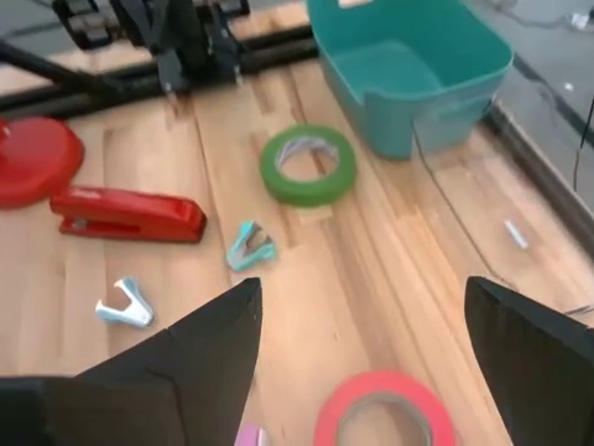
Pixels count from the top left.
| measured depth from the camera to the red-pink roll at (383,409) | 36.2 centimetres |
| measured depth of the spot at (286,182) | 49.2 centimetres |
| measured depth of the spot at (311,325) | 41.5 centimetres |
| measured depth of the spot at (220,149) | 57.0 centimetres |
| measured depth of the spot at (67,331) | 44.3 centimetres |
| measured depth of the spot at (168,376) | 5.9 centimetres |
